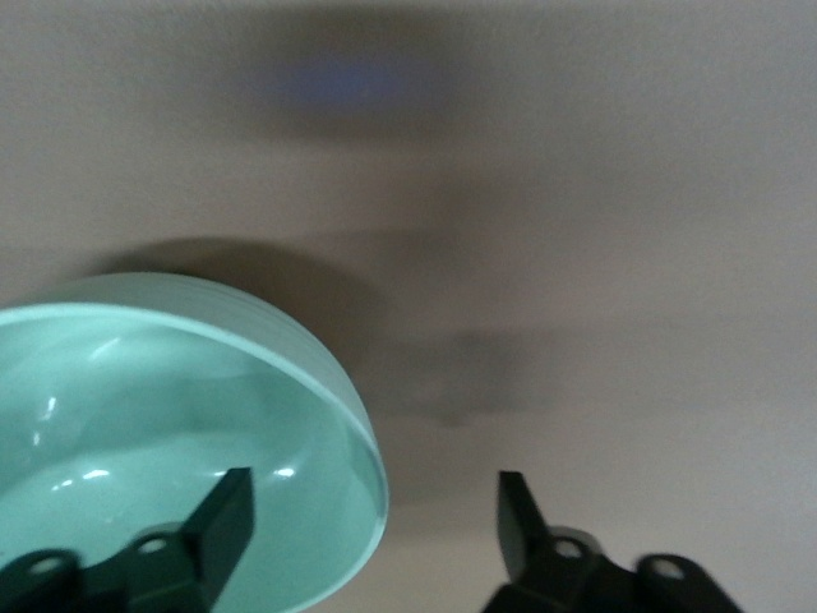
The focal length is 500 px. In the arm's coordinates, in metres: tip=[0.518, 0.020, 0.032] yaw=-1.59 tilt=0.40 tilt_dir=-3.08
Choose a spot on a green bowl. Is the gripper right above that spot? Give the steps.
Green bowl: pixel (148, 383)
Going straight down, the gripper lands at: (379, 488)
Offset right in the picture ≈ -0.083 m
Offset up in the picture ≈ 0.021 m
Picture right, in the arm's axes = (cos(yaw), sin(yaw)) = (cos(-1.59), sin(-1.59)) = (-0.019, -1.000)
Picture up, in the arm's axes = (-sin(yaw), cos(yaw)) = (1.000, -0.019)
Move = offset right * picture right + offset up * picture up = -0.083 * (-0.019, -1.000) + 0.021 * (1.000, -0.019) = (0.023, 0.083) m
New position = tip + move = (0.518, 0.020) + (0.023, 0.083) = (0.541, 0.103) m
Distance to move = sqrt(0.023^2 + 0.083^2) = 0.086 m
Lined up (within 0.02 m)? 0.086 >= 0.02, so no
